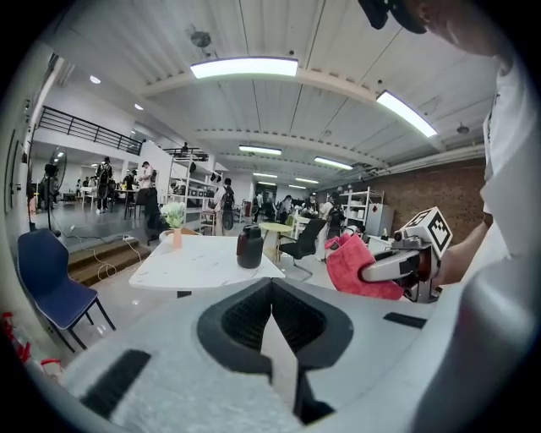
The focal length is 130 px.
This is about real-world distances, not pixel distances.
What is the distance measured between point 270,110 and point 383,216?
373.8 cm

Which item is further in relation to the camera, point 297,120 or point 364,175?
point 364,175

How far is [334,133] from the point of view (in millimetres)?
2498

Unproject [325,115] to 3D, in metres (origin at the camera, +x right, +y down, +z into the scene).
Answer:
(1.056, -1.938, 1.981)

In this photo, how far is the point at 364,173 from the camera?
375.4 cm

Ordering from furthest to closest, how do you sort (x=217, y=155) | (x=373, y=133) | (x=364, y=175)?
(x=217, y=155) → (x=364, y=175) → (x=373, y=133)

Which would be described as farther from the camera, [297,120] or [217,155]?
[217,155]

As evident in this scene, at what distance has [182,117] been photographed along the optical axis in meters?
2.268

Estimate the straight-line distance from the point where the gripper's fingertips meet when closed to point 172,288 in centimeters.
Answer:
52.9

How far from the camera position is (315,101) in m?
1.662

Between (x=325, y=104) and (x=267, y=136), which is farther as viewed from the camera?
(x=267, y=136)

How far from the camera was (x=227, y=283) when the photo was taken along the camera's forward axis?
1.627ft

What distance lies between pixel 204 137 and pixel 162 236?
9.591ft

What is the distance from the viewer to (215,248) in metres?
0.838

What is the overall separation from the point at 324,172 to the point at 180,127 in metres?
5.429

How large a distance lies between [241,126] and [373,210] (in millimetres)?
4227

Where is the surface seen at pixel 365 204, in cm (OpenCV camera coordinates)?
(319.8, -37.7, 369.8)

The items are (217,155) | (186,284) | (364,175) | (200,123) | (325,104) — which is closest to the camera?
(186,284)

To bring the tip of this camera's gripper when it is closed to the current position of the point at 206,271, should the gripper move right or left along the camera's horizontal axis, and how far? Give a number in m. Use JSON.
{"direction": "left", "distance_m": 0.318}

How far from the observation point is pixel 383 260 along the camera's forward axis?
0.155m

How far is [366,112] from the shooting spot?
1.533 meters

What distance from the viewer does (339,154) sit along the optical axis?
3130 millimetres

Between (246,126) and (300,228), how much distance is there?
9.817 ft

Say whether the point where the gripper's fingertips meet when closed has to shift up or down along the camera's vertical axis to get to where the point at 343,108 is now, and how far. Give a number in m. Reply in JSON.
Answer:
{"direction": "up", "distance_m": 1.929}

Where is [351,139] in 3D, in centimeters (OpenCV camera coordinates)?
(200.2, -187.4, 257.7)

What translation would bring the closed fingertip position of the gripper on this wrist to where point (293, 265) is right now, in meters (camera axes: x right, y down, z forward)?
(0.440, 0.917, 2.217)

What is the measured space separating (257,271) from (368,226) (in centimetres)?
386.3
